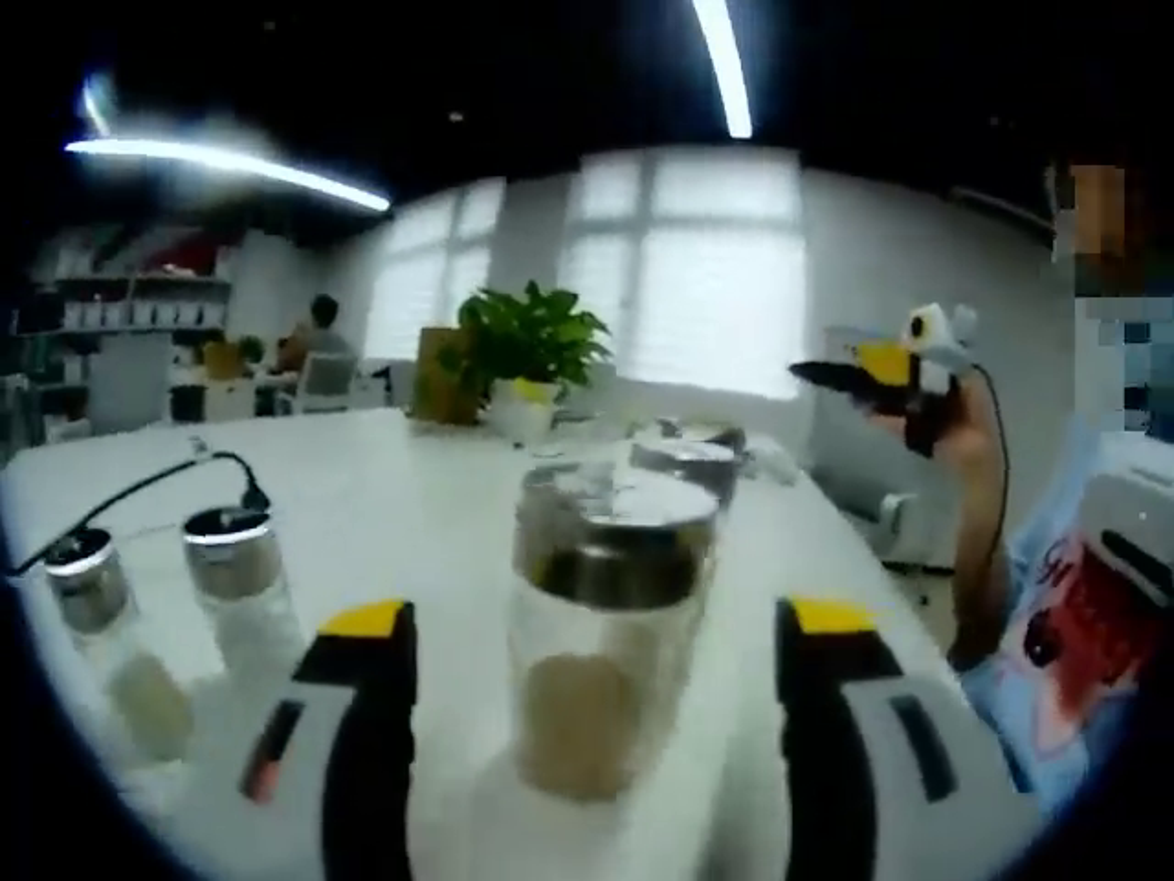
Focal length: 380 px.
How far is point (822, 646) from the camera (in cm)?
7.4
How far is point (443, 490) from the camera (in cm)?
43.5
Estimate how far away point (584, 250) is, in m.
2.51
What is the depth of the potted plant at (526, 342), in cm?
88.9
